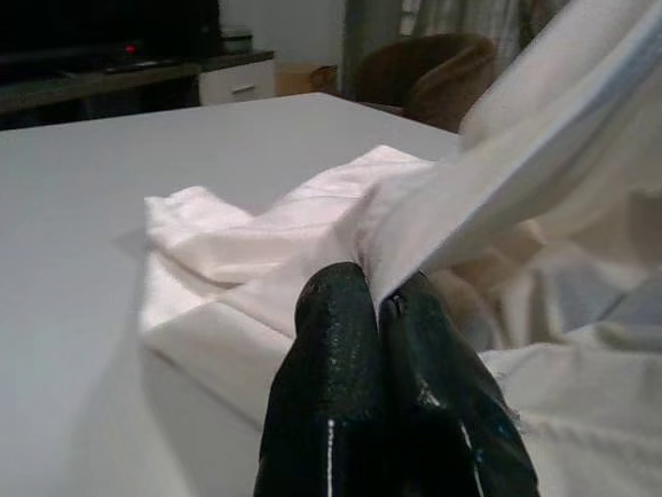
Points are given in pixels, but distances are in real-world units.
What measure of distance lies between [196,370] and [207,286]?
6.7 centimetres

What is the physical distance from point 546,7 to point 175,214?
78.2 centimetres

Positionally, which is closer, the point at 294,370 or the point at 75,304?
the point at 294,370

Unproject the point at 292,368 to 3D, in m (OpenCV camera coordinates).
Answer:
(-0.005, 0.017, 0.066)

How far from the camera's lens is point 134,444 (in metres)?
0.184

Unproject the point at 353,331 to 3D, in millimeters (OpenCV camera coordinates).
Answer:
(3, 12, 67)

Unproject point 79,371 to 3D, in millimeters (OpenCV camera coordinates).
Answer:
(-118, 58, 219)

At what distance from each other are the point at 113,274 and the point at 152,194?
13.0cm

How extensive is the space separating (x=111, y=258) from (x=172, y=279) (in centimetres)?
6.6

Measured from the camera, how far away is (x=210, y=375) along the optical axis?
0.210m

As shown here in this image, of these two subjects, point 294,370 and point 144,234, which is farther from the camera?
point 144,234

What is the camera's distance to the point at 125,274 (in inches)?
11.61

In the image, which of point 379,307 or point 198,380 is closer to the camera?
point 379,307

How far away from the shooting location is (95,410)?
19.9 centimetres

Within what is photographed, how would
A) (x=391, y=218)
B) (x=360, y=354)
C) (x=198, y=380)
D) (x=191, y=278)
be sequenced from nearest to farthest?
(x=360, y=354)
(x=391, y=218)
(x=198, y=380)
(x=191, y=278)

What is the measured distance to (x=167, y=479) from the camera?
0.171 metres

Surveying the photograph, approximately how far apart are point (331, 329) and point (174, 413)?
0.157 metres

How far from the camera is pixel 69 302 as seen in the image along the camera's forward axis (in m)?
0.267

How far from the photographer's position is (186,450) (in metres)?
0.181

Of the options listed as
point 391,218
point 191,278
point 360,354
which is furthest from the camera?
point 191,278

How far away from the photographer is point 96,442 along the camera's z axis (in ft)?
0.607

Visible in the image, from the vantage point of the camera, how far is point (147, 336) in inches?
9.37

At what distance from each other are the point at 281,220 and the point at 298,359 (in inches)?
9.77
